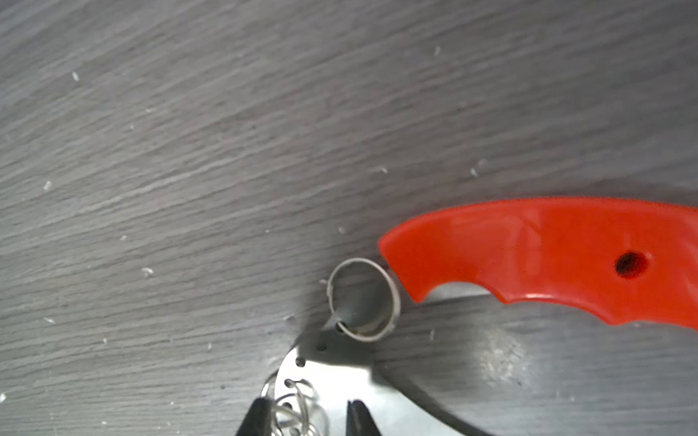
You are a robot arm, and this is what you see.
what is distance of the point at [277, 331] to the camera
0.110 metres
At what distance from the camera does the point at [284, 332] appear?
0.109 metres
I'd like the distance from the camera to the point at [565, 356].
0.096 metres
